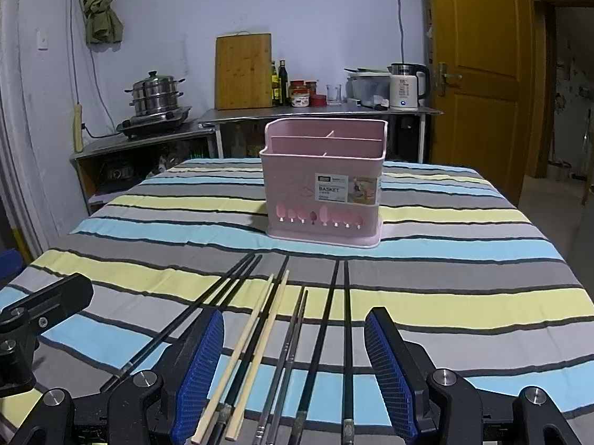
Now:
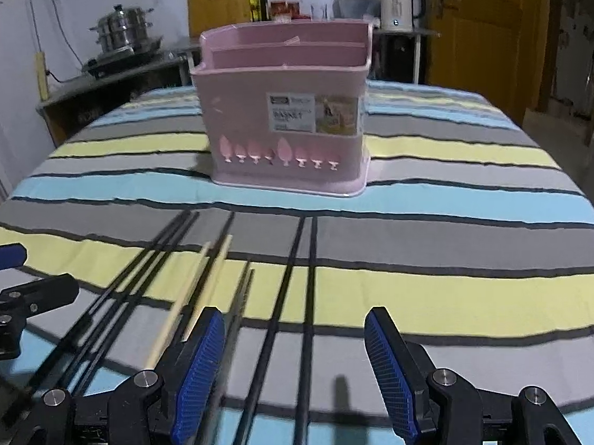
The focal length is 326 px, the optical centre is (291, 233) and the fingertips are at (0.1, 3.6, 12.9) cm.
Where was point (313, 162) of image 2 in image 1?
[344, 223]
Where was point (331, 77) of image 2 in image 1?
[359, 164]
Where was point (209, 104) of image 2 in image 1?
[270, 178]
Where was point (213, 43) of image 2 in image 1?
[272, 131]
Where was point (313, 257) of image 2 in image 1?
[347, 284]
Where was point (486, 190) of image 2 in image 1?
[468, 240]
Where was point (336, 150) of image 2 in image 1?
[360, 215]
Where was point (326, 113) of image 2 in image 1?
[355, 189]
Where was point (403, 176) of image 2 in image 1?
[407, 234]
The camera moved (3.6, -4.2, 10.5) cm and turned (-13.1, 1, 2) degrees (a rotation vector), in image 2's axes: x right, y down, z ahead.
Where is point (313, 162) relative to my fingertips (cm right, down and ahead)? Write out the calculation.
Same point in image 1: (344, 223)
Lens distortion: small
Without the rotation = (344, 223) rotated by (13.1, -1, -2) degrees = (338, 145)
Parallax in x = 338 - 313 = 25 px
Pixels from centre = 338 - 291 = 47 px
Depth = (focal length * move right - pixels from centre * move ahead) / parallax = (326 * 3.6 - 47 * 10.5) / 25 = (1173.6 - 493.5) / 25 = 680.1 / 25 = 27.2 cm
Right of the camera = (x - centre x) * depth / focal length = (313 - 291) * 27.2 / 326 = 1.8 cm
Down from the camera = (y - centre y) * depth / focal length = (162 - 233) * 27.2 / 326 = -5.9 cm
Offset = (right, down, depth) - fingertips = (1.8, -5.9, 27.2) - (0.1, 3.6, 12.9) = (1.7, -9.5, 14.3) cm
If I closed now, would that point be between the fingertips? no
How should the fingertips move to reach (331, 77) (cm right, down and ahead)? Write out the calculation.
Same point in image 1: (359, 164)
Lens distortion: large, but it mostly cancels out here
Without the rotation = (359, 164) rotated by (13.1, -1, -2) degrees = (354, 79)
Parallax in x = 354 - 331 = 23 px
Pixels from centre = 354 - 291 = 63 px
Depth = (focal length * move right - pixels from centre * move ahead) / parallax = (326 * 3.6 - 63 * 10.5) / 23 = (1173.6 - 661.5) / 23 = 512.1 / 23 = 22.3 cm
Right of the camera: about 3.0 cm
Down from the camera: about -11.7 cm
Offset = (right, down, depth) - fingertips = (3.0, -11.7, 22.3) - (0.1, 3.6, 12.9) = (2.9, -15.3, 9.4) cm
If I closed now, would that point be between the fingertips? no
